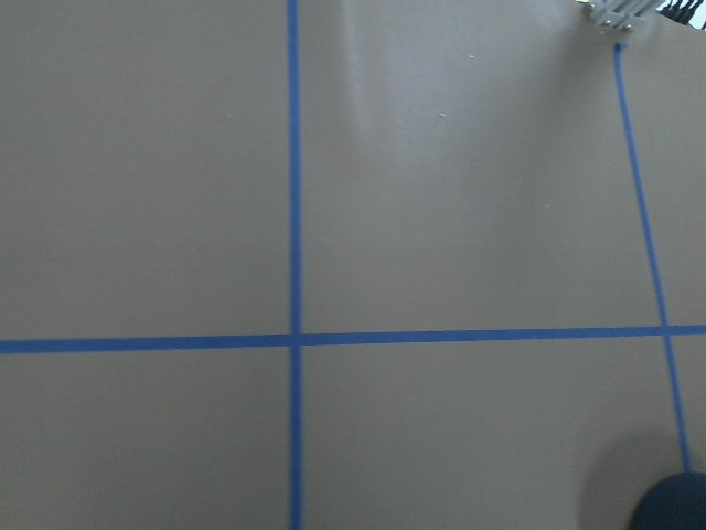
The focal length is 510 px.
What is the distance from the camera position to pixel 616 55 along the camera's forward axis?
24.18 inches

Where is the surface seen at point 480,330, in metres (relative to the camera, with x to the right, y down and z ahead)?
(0.121, 0.060, 0.485)

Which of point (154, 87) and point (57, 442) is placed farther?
point (154, 87)

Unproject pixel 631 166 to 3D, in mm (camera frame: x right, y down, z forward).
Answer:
(319, -116, 585)

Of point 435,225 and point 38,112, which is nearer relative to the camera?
point 38,112

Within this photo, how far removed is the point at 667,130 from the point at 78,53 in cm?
63.8

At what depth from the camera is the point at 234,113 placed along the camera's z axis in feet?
1.50

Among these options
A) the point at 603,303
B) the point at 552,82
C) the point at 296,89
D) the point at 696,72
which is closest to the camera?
the point at 296,89

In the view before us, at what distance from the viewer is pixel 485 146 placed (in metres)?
0.53

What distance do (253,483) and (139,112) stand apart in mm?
319

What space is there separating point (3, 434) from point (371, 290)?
29.8 centimetres

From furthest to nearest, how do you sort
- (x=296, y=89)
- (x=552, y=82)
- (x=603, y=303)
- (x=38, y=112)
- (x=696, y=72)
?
(x=696, y=72)
(x=552, y=82)
(x=603, y=303)
(x=296, y=89)
(x=38, y=112)

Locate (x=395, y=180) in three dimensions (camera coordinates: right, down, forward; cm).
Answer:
(4.1, -8.3, 49.1)

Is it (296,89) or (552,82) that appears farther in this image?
(552,82)

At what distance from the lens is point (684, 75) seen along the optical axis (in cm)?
64.4

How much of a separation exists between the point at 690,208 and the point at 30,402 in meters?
0.69

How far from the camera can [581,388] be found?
50.6cm

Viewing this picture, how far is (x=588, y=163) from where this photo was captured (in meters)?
0.57

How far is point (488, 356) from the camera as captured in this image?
0.48m

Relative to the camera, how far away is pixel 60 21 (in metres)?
0.43

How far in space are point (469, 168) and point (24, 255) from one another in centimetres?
40.0

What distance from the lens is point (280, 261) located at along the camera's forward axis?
1.453ft

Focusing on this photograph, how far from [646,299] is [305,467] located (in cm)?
40.3
